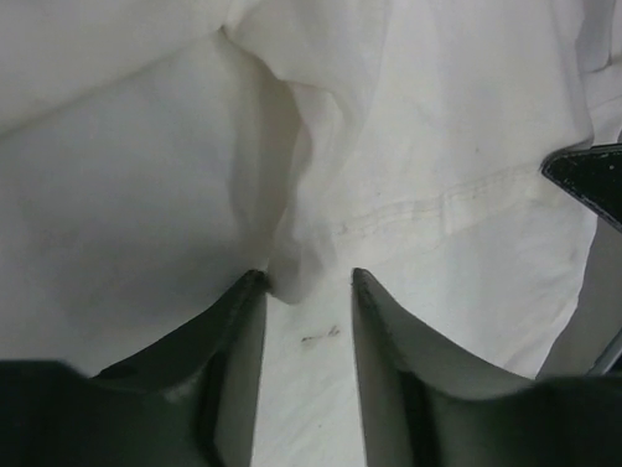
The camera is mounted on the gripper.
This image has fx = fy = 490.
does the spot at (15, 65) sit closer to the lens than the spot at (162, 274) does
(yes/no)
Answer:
Yes
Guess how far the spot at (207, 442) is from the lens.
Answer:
The depth at the spot at (207, 442) is 6.5 cm.
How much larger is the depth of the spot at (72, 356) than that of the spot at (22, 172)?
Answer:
How much farther the spot at (72, 356) is than the spot at (22, 172) from the camera: 2.1 cm.
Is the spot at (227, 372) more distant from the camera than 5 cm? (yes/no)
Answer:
Yes
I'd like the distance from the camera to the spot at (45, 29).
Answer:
Looking through the camera, the spot at (45, 29) is about 9.1 cm away.
